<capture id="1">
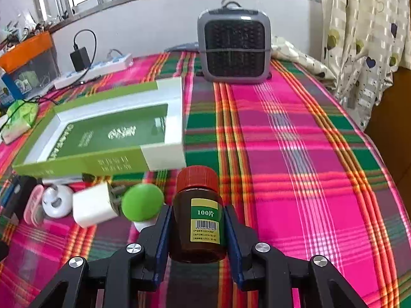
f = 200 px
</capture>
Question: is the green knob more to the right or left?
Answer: Left

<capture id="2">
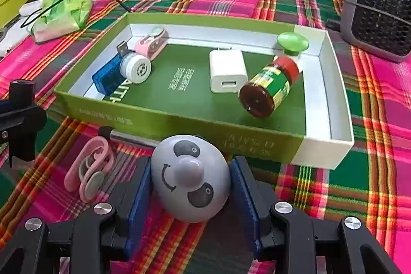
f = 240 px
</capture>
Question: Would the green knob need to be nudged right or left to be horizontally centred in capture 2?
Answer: Left

